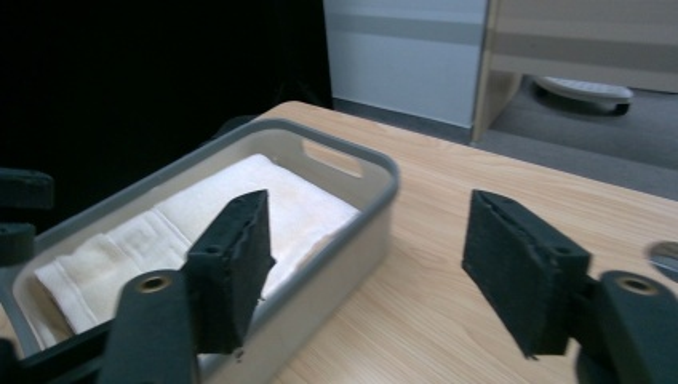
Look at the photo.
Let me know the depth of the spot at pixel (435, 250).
12.7 inches.
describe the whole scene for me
A dark two-fingered gripper is open above a light wood-grain table, with a grey-rimmed plastic container holding white cloth on the left. Behind the table there's a grey floor and pale panels, and the upper left is black. Part of a round metallic item shows at the right edge.
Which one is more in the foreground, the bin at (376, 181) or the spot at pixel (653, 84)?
The bin at (376, 181).
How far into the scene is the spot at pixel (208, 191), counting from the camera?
13.0 inches.
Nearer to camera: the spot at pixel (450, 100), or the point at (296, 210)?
The point at (296, 210).
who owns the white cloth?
Can't tell from the photo, nothing visible shows who it belongs to.
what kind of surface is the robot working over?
It's a light wood-grain tabletop.
